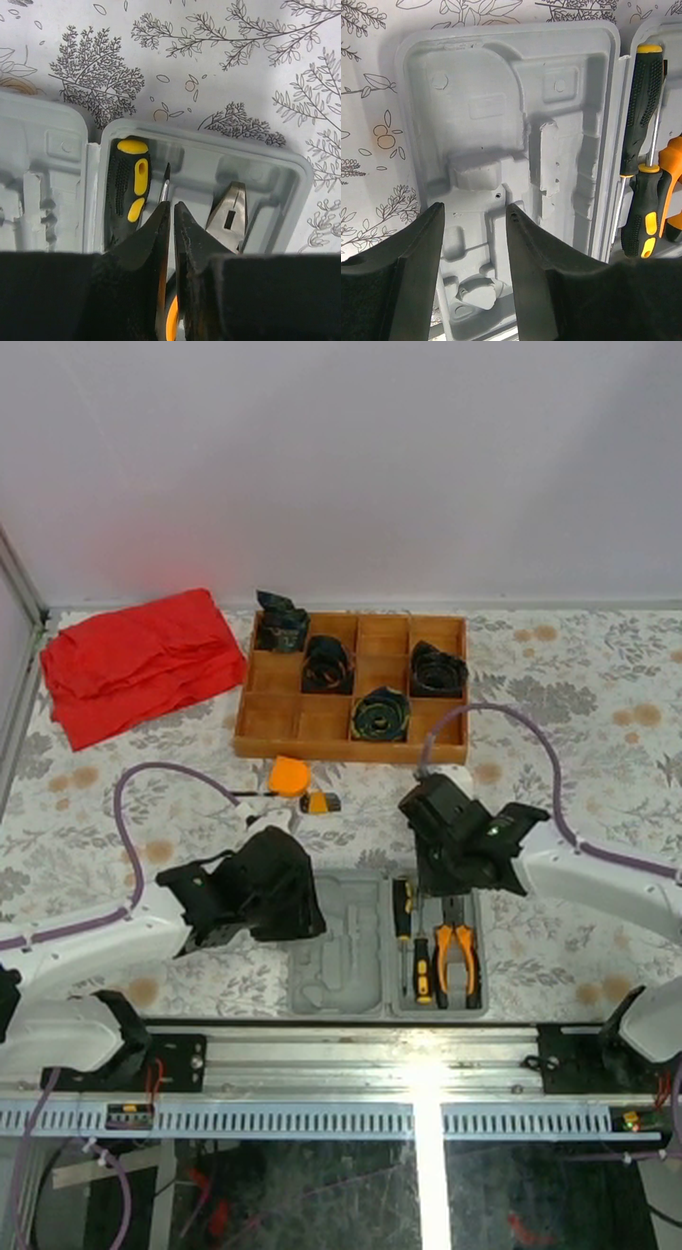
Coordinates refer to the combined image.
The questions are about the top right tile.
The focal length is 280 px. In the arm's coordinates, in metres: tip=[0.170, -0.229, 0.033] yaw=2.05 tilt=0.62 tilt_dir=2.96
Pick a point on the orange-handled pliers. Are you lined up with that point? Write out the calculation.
Orange-handled pliers: pixel (678, 174)
Going straight down, the gripper lands at: (467, 201)
Gap right in the picture ≈ 0.167 m
Gap up in the picture ≈ -0.006 m (measured in the arm's xy plane; from this camera angle, the point appears above the landing spot)
Picture right, in the arm's axes = (cos(yaw), sin(yaw)) = (cos(2.05), sin(2.05)) = (-0.461, 0.887)
Picture up, in the arm's axes = (-sin(yaw), cos(yaw)) = (-0.887, -0.461)
Move = gap right × picture right + gap up × picture up = 0.167 × (-0.461, 0.887) + (-0.006) × (-0.887, -0.461) = (-0.072, 0.151) m
New position = tip + move = (0.170, -0.229) + (-0.072, 0.151) = (0.098, -0.078) m
Length of the move = √((-0.072)² + 0.151²) = 0.167 m
Lined up (within 0.02 m)? 0.167 ≥ 0.02, so no
